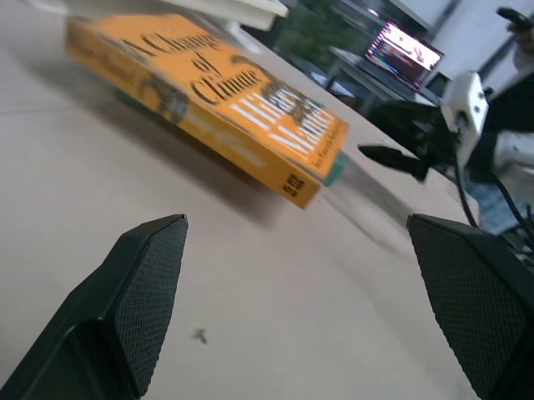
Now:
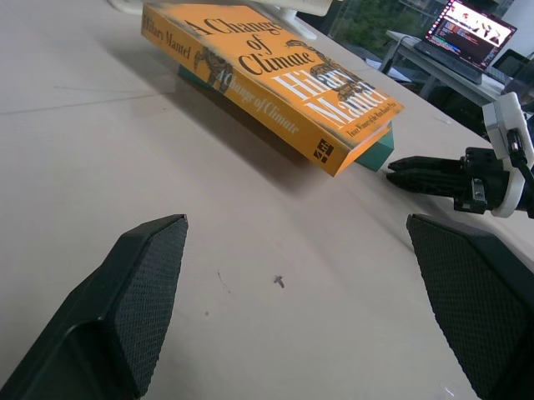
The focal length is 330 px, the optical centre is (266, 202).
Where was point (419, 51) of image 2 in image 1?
[360, 69]
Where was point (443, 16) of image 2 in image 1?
[382, 38]
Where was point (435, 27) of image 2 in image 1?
[375, 48]
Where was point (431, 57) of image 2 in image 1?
[372, 75]
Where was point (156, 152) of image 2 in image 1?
[71, 181]
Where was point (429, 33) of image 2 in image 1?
[369, 52]
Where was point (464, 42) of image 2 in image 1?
[400, 63]
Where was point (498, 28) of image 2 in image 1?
[429, 53]
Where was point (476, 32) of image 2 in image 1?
[410, 54]
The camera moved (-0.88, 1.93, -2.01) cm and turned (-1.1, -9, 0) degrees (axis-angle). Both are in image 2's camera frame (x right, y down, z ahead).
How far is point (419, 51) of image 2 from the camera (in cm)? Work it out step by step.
In image 1: (360, 69)
Lens distortion: small
With the camera's turn undone = (360, 69) rotated by (1.1, 9, 0) degrees = (420, 53)
Shift in y = 53 - 51 = 2 px, too small to triangulate
Depth ≈ 127.9 cm
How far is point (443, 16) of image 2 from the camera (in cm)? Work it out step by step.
In image 1: (382, 38)
Lens distortion: small
With the camera's turn undone = (382, 38) rotated by (1.1, 9, 0) degrees = (446, 18)
Shift in x = 446 - 443 = 3 px, too small to triangulate
Depth ≈ 130.6 cm
